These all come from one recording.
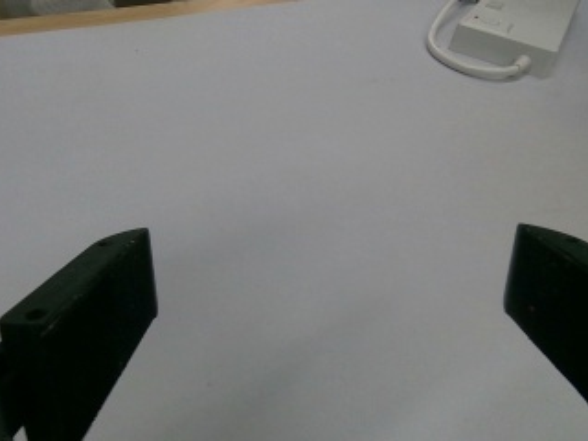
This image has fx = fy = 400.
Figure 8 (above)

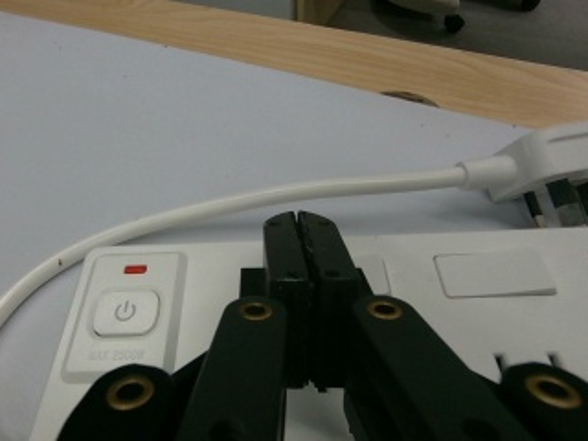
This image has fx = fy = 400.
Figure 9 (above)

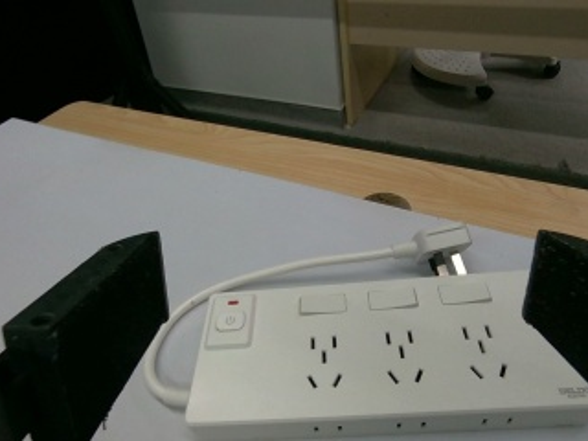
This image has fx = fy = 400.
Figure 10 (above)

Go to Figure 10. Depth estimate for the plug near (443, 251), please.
approx. 26.9cm
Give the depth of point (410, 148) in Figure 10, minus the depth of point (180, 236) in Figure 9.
129.8cm
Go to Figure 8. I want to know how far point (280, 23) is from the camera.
approx. 38.4cm
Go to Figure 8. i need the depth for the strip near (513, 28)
approx. 35.5cm
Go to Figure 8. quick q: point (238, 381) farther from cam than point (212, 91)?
no
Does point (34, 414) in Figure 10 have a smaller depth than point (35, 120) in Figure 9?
yes
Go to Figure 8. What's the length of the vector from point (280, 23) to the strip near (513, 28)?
approx. 21.2cm
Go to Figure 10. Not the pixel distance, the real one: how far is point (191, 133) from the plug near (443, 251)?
approx. 37.4cm
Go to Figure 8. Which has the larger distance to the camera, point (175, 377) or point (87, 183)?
point (87, 183)
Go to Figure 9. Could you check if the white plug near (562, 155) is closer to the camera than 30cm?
yes
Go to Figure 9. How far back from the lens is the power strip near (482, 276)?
approx. 11.5cm
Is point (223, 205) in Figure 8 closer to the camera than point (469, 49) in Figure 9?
yes
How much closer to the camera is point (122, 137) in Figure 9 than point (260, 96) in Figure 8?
9.6cm
